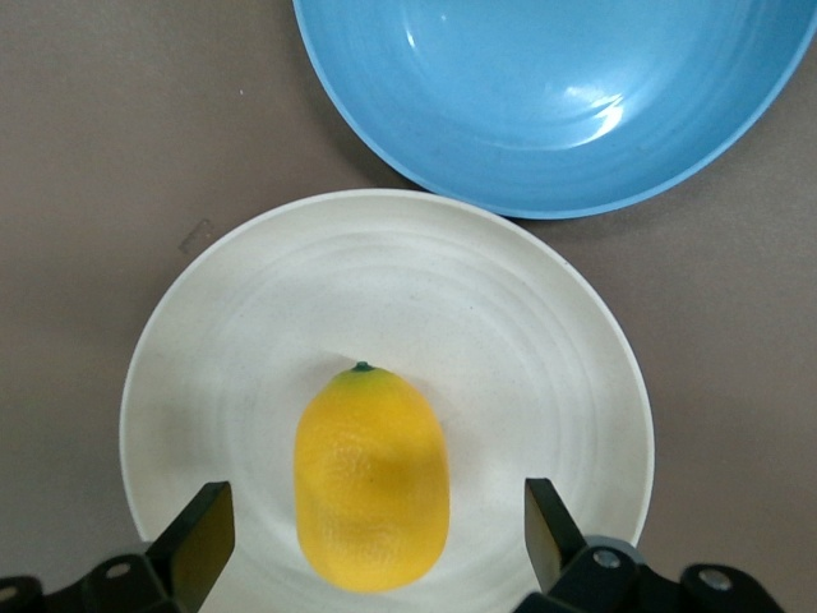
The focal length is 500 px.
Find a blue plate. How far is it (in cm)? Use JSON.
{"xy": [534, 109], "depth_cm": 21.0}
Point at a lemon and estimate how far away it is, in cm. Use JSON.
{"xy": [370, 443], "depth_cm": 17.3}
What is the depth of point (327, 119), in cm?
21.8
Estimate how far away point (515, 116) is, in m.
0.21
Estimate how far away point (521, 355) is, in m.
0.22
